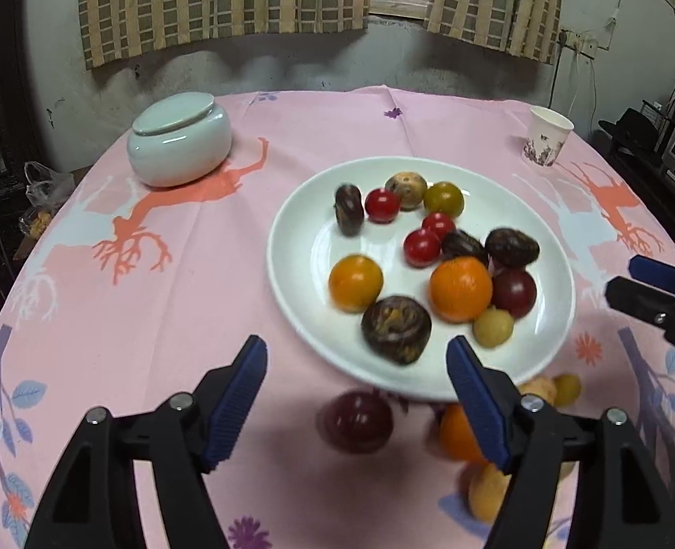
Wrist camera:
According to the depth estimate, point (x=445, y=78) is 86.7 cm from the camera.
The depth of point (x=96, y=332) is 20.2 cm.
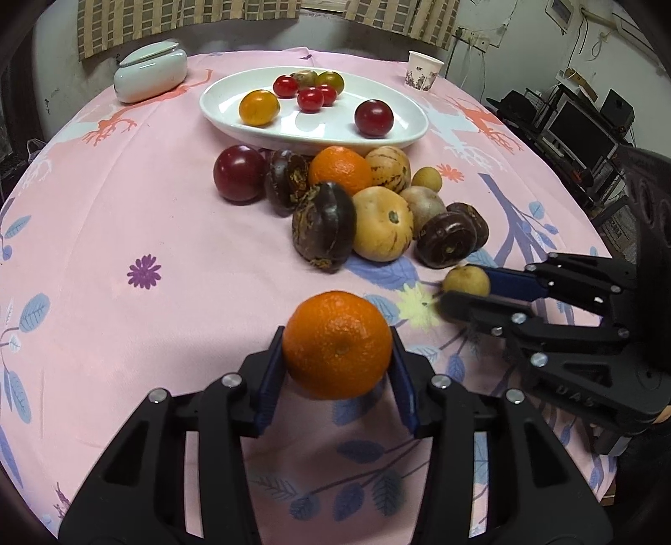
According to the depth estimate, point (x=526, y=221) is 24.0 cm from the camera.
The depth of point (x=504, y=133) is 36.9 cm.
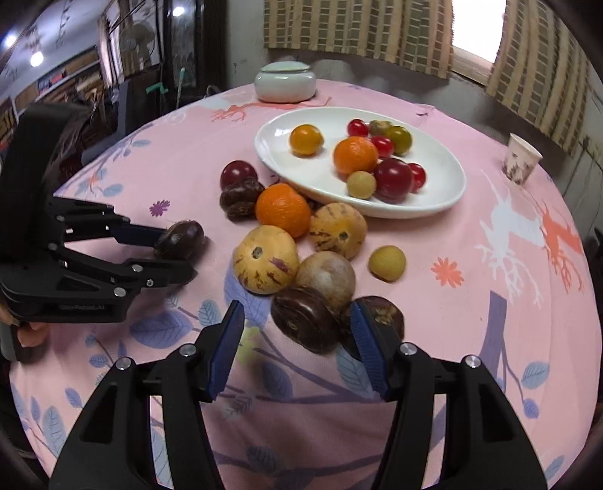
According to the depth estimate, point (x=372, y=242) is 18.9 cm from the camera.
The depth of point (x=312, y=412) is 11.0 cm.
